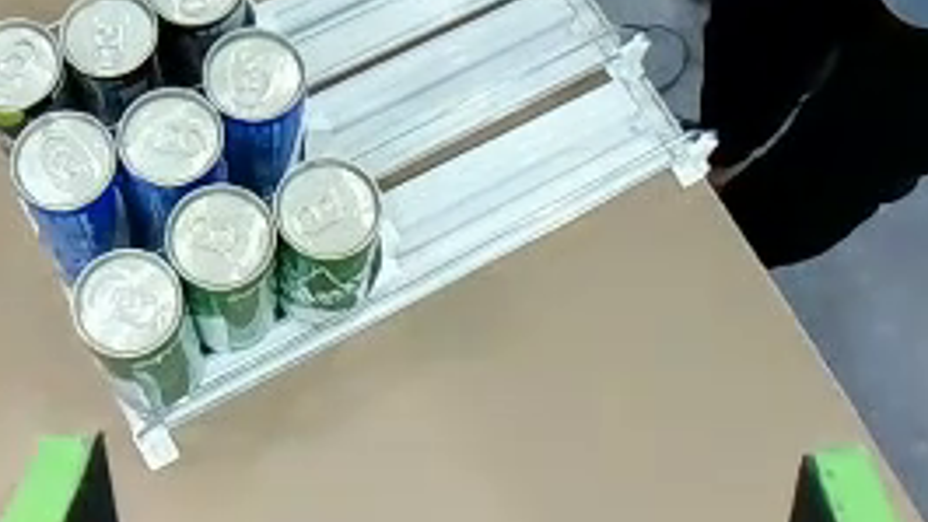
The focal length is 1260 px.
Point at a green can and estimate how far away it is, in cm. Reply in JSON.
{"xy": [327, 204], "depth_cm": 59.5}
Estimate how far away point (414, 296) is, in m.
0.72
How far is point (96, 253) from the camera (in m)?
0.63
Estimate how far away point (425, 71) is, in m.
0.78
